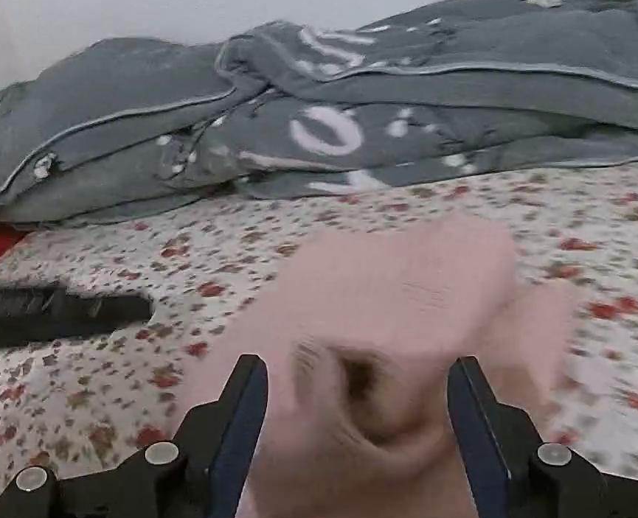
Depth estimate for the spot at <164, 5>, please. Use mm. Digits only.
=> 869
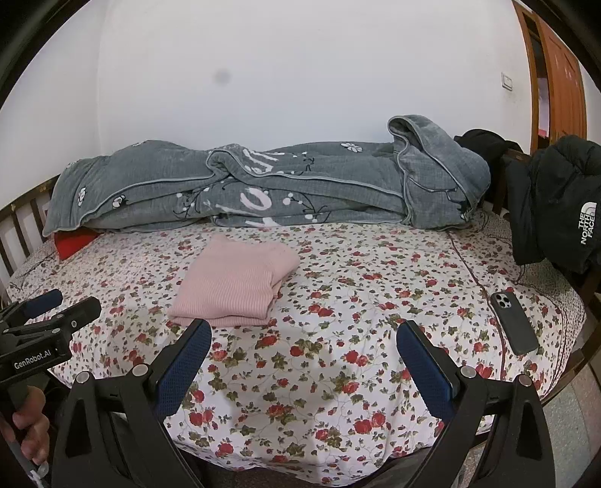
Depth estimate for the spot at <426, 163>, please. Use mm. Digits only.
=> 606
